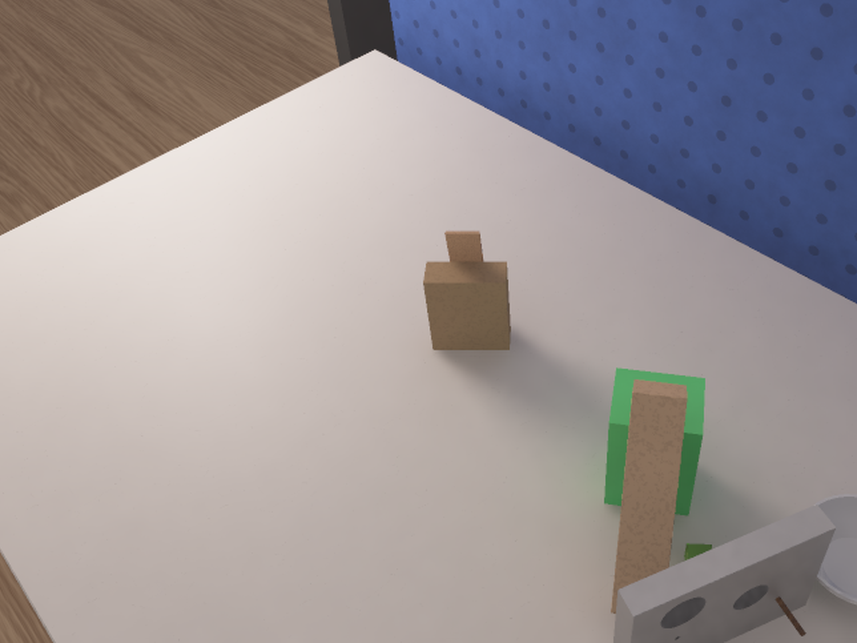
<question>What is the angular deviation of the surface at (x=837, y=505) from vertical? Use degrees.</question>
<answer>23</answer>
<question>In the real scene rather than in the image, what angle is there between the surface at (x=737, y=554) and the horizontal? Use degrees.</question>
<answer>0</answer>
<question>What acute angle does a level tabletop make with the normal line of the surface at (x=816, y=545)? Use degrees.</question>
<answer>0</answer>
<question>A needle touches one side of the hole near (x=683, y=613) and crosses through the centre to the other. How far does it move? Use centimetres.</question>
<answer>4.4</answer>
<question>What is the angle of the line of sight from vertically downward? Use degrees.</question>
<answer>44</answer>
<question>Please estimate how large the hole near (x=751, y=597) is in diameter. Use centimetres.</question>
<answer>3.7</answer>
